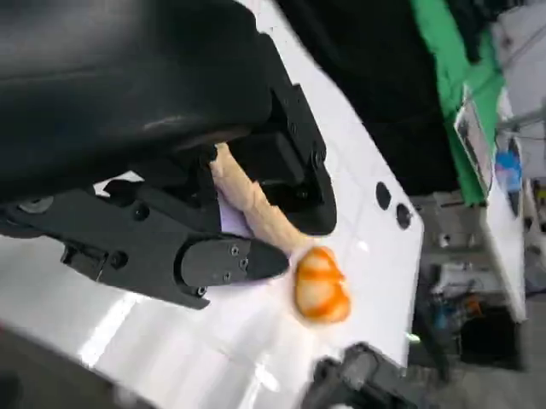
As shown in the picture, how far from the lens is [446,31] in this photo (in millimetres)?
851

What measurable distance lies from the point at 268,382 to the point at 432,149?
750mm

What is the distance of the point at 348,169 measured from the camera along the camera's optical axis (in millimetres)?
587

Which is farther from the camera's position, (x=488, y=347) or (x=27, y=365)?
(x=488, y=347)

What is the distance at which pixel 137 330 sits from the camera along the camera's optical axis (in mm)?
290

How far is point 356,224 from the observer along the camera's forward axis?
22.71 inches

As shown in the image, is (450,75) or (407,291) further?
(450,75)

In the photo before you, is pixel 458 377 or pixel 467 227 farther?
pixel 467 227

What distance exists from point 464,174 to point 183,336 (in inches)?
32.87

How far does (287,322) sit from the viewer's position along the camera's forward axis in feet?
1.382

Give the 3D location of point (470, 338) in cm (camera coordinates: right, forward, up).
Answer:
(117.8, 203.0, -81.6)

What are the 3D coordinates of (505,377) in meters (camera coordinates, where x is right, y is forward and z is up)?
(1.733, 2.524, -1.316)

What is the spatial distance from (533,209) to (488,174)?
1.656m

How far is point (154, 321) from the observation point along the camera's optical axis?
303mm

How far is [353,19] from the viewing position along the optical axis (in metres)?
0.771

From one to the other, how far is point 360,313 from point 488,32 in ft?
4.049

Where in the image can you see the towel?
(257, 209)

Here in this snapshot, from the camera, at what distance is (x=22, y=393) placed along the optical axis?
721 millimetres
